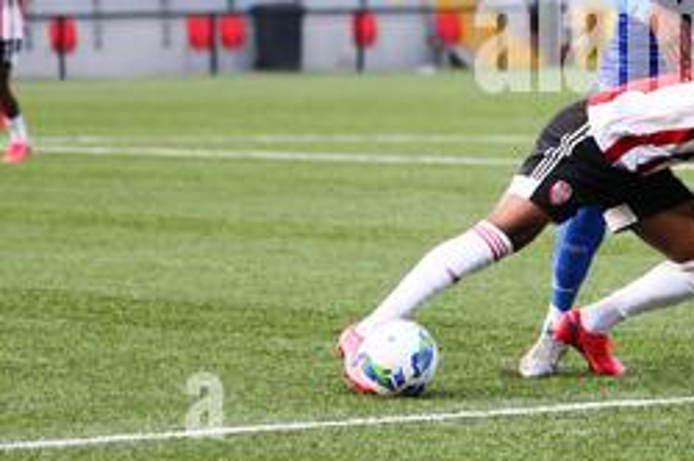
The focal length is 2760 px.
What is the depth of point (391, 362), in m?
9.852
